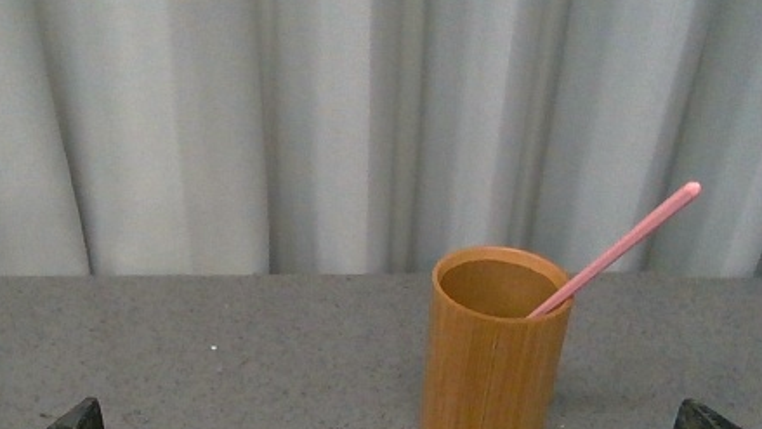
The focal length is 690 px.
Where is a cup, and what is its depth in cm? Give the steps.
Position in the image: (493, 358)
Endpoints: (427, 359), (557, 370)
Apparent size = √((557 − 427)² + (370 − 359)²) = 130 px
Actual size ≈ 7.5 cm
Depth = focal length × actual size ÷ apparent size = 690 × 7.5 ÷ 130 = 39.8 cm
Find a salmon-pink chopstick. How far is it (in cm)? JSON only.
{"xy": [689, 191], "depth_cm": 32.5}
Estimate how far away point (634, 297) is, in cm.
61.6
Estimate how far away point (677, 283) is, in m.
0.634
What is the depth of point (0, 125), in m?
0.561
